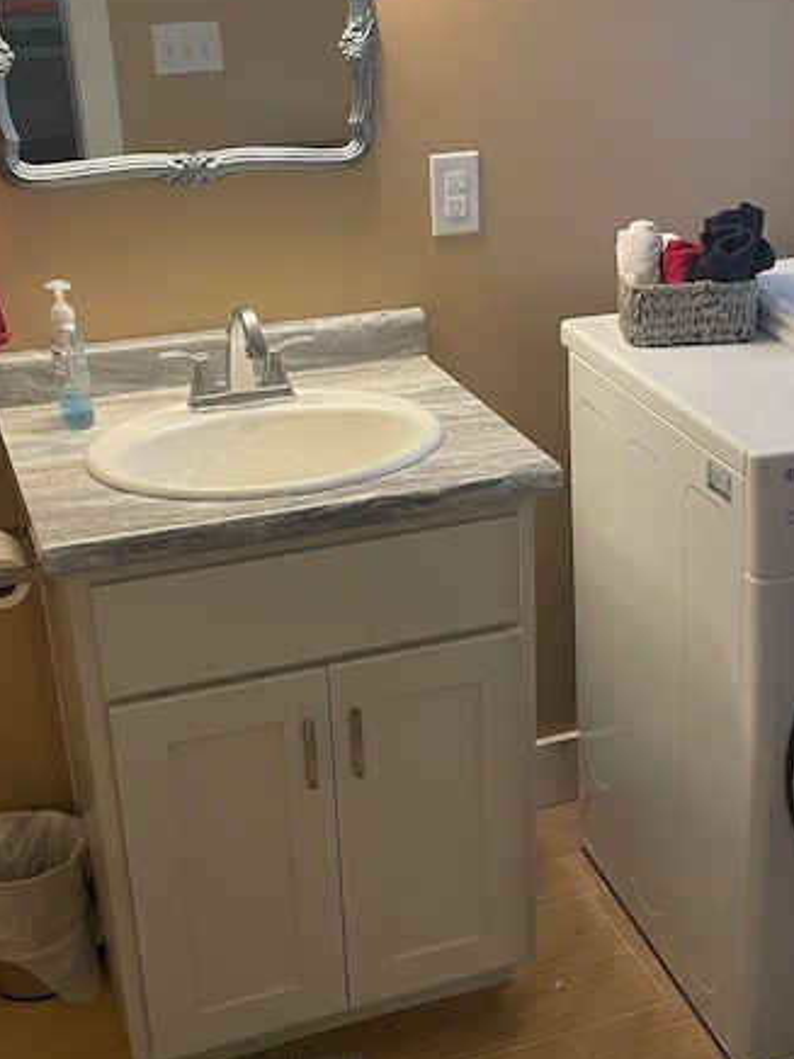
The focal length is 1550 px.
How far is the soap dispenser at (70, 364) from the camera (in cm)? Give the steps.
Opposite edges: (61, 279), (77, 431)
Physical size ≈ 20.3 cm
Size in the image = √((77 − 61)² + (431 − 279)²) = 153 px
Depth = focal length × physical size / size in the image = 1550 × 20.3 / 153 = 205.7 cm
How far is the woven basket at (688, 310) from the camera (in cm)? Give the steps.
Opposite edges: (617, 317), (758, 310)
Physical size ≈ 19.3 cm
Size in the image = √((758 − 617)² + (317 − 310)²) = 141 px
Depth = focal length × physical size / size in the image = 1550 × 19.3 / 141 = 212.2 cm
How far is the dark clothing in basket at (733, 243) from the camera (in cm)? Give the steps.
Opposite edges: (693, 260), (775, 260)
Physical size ≈ 11.2 cm
Size in the image = 775 − 693 = 82 px
Depth = focal length × physical size / size in the image = 1550 × 11.2 / 82 = 211.7 cm
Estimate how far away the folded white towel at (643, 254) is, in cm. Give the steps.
Opposite edges: (640, 219), (640, 289)
Physical size ≈ 9.6 cm
Size in the image = 289 − 219 = 70 px
Depth = focal length × physical size / size in the image = 1550 × 9.6 / 70 = 212.6 cm
